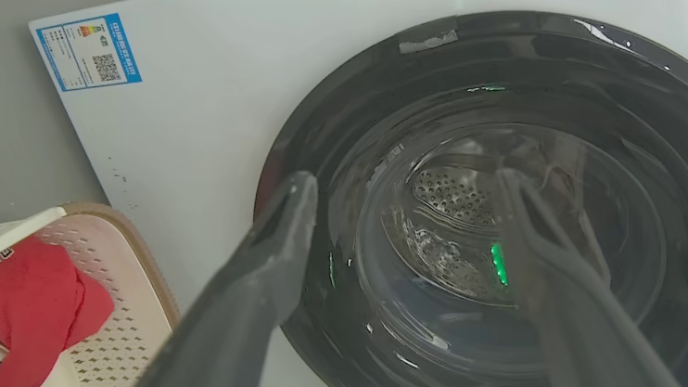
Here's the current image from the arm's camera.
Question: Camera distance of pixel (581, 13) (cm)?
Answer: 32.9 centimetres

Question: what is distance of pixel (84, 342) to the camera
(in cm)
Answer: 54.9 centimetres

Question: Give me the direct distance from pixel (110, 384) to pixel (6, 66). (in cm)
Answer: 36.7 centimetres

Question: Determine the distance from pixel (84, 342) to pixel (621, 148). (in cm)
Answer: 58.4 centimetres

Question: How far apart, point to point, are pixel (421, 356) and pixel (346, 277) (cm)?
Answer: 13.7 centimetres

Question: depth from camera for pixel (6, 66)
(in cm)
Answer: 52.2 centimetres

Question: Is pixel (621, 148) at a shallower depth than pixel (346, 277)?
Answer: yes

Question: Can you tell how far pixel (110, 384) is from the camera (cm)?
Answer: 56.4 centimetres

